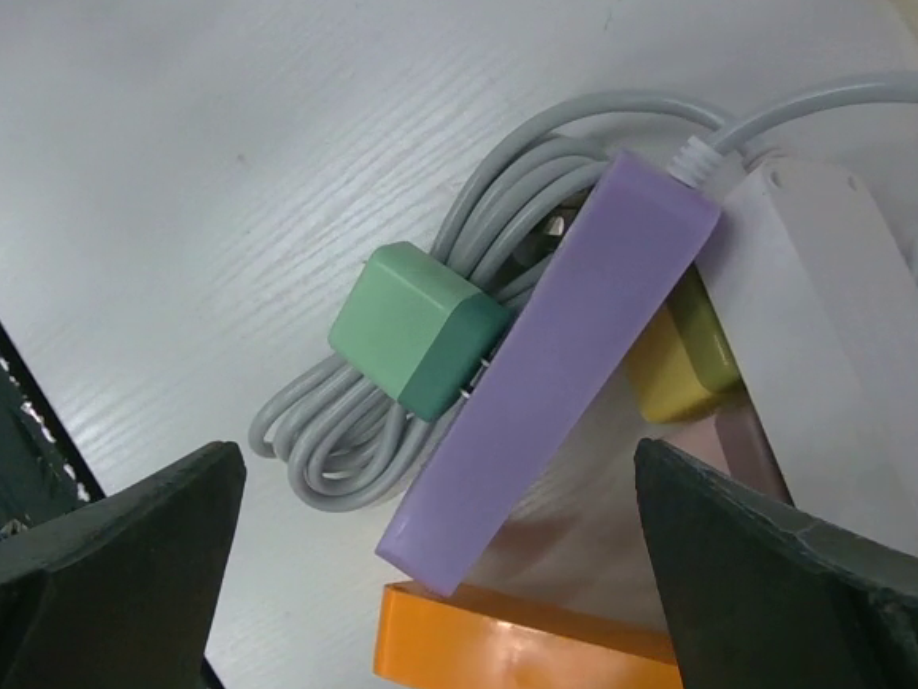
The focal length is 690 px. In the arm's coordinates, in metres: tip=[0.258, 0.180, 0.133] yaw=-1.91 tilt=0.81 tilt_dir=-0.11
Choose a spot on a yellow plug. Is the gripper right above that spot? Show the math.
Yellow plug: pixel (680, 365)
Where the gripper would land: (482, 410)
Gap right in the image: about 0.059 m
Gap up in the image: about 0.013 m
Image right, in the arm's axes = (cos(yaw), sin(yaw)) = (cos(-1.91), sin(-1.91)) = (-0.333, -0.943)
Image up, in the arm's axes = (-sin(yaw), cos(yaw)) = (0.943, -0.333)
Move = gap right * image right + gap up * image up = 0.059 * (-0.333, -0.943) + 0.013 * (0.943, -0.333) = (-0.007, -0.060) m
Target = tip + move = (0.258, 0.180) + (-0.007, -0.060) = (0.251, 0.120) m
Length of the move = sqrt((-0.007)^2 + (-0.060)^2) = 0.060 m
Lined up (within 0.02 m)? 0.060 >= 0.02, so no
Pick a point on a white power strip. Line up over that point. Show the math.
White power strip: pixel (891, 461)
Where the gripper would land: (482, 410)
Gap right in the image: about 0.102 m
Gap up in the image: about -0.004 m
Image right, in the arm's axes = (cos(yaw), sin(yaw)) = (cos(-1.91), sin(-1.91)) = (-0.333, -0.943)
Image up, in the arm's axes = (-sin(yaw), cos(yaw)) = (0.943, -0.333)
Move = gap right * image right + gap up * image up = 0.102 * (-0.333, -0.943) + (-0.004) * (0.943, -0.333) = (-0.038, -0.095) m
Target = tip + move = (0.258, 0.180) + (-0.038, -0.095) = (0.220, 0.085) m
Length of the move = sqrt((-0.038)^2 + (-0.095)^2) = 0.102 m
Lined up already (within 0.02 m)? 0.102 >= 0.02, so no
